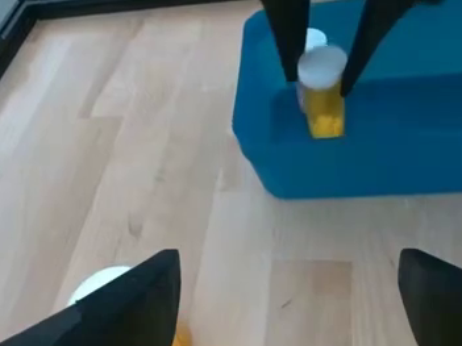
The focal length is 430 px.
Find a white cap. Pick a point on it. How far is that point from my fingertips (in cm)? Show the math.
Where the fingertips would meet: pixel (293, 271), depth ~ 11.0 cm
White cap: pixel (321, 62), depth ~ 22.4 cm
Forward = object depth - fingertip depth = 22.4 - 11.0 = 11.4 cm
Right of the fingertips ~ 2.6 cm
Down from the fingertips ~ -8.9 cm
Total distance = sqrt(forward**2 + right**2 + down**2) = sqrt(11.4**2 + 2.6**2 + (-8.9)**2) = 14.7 cm
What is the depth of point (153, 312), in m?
0.086
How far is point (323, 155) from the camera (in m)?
0.240
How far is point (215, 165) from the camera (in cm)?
31.7
